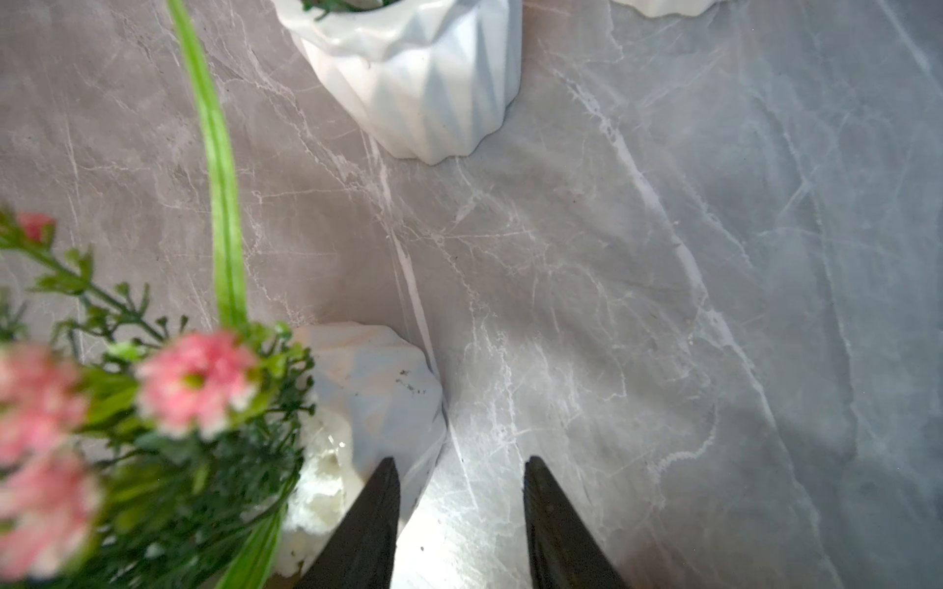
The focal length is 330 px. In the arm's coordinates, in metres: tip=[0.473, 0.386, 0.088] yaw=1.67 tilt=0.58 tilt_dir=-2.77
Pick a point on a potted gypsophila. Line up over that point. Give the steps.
Potted gypsophila: at (417, 64)
Going straight down, the gripper lands at: (487, 412)
Gap right in the picture ≈ -0.017 m
Gap up in the picture ≈ 0.122 m
Picture right, in the arm's axes = (cos(yaw), sin(yaw)) = (cos(1.67), sin(1.67)) = (-0.099, 0.995)
Picture up, in the arm's axes = (-sin(yaw), cos(yaw)) = (-0.995, -0.099)
Move = gap right * picture right + gap up * picture up = -0.017 * (-0.099, 0.995) + 0.122 * (-0.995, -0.099) = (-0.120, -0.029) m
Goal = tip + move = (0.473, 0.386) + (-0.120, -0.029) = (0.353, 0.357) m
Length of the move = sqrt((-0.120)^2 + (-0.029)^2) = 0.123 m
Lined up already (within 0.02 m)? 0.123 >= 0.02, so no
